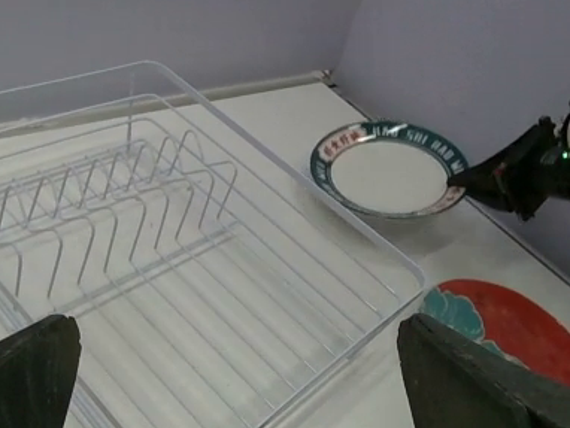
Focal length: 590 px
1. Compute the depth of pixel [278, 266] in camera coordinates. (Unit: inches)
25.5 in
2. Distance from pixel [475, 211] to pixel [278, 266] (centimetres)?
35.3 cm
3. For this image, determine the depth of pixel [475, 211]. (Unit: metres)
0.853 m
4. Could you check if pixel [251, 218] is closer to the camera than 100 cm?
yes
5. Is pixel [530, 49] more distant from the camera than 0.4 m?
yes
